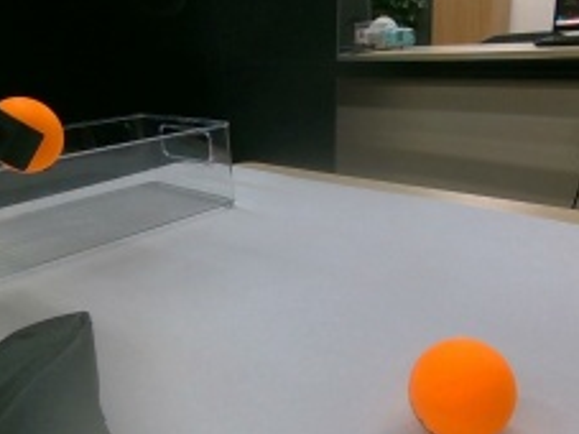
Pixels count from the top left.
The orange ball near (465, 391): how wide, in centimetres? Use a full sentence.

To grasp the orange ball near (465, 391), the gripper must open about 3.7 centimeters.

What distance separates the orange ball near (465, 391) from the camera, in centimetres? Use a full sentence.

The orange ball near (465, 391) sits 19.5 centimeters from the camera.

